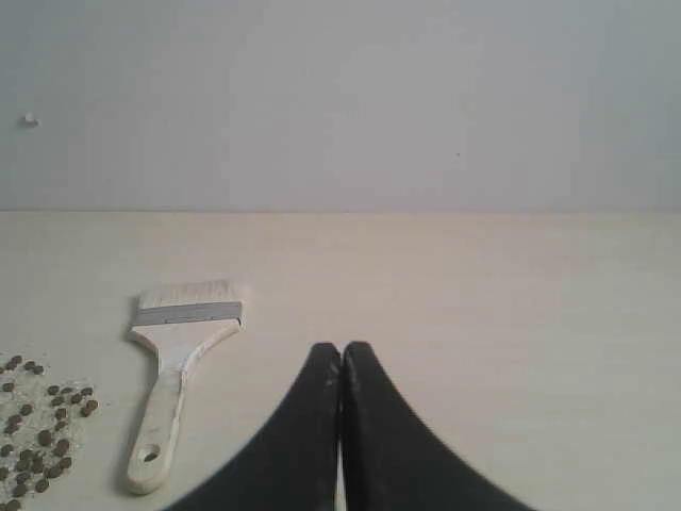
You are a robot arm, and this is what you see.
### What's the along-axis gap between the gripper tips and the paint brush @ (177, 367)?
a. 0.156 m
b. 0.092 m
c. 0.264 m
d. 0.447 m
c. 0.264 m

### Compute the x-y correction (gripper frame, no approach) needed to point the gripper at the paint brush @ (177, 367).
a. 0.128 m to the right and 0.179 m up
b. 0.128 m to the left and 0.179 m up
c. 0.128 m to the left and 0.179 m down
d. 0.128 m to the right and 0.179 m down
c. 0.128 m to the left and 0.179 m down

